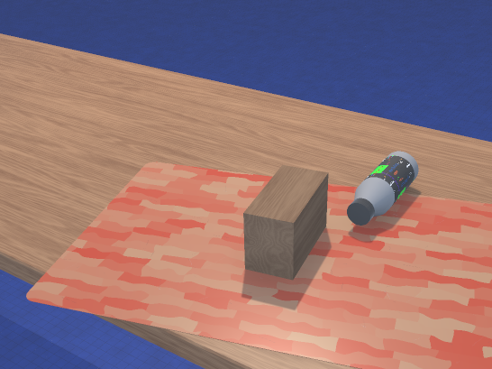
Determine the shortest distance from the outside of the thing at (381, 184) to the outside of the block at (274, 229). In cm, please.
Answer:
2.3
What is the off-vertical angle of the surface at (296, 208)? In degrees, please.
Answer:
89
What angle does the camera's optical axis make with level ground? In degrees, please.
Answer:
29
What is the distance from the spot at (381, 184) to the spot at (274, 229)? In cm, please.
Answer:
18.2
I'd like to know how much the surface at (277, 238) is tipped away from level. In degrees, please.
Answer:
90
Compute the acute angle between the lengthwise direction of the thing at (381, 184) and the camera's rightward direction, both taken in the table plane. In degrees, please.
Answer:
59
